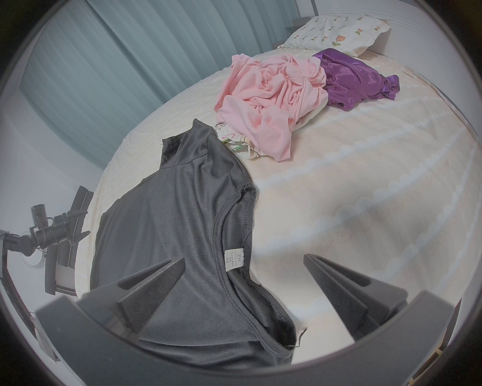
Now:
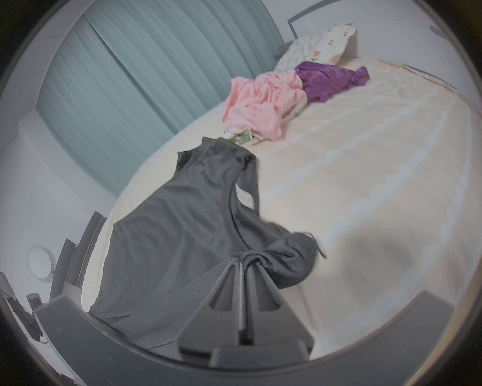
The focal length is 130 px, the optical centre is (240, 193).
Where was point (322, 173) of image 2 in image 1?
[327, 237]
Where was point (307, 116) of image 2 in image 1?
[324, 129]
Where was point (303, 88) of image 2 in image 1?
[325, 86]
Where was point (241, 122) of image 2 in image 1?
[239, 124]
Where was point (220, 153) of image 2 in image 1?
[211, 159]
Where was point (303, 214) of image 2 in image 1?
[294, 285]
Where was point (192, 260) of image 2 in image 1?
[182, 298]
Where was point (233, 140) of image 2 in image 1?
[227, 144]
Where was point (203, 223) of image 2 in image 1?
[190, 261]
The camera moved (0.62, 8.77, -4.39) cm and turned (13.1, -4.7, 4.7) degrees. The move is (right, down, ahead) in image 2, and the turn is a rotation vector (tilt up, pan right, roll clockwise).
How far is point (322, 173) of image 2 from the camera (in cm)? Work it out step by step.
In image 1: (327, 237)
Lens distortion: too large to triangulate
Depth by eye ≈ 14.0 cm
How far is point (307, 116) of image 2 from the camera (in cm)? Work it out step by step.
In image 1: (324, 129)
Lens distortion: too large to triangulate
Depth by eye ≈ 23.5 cm
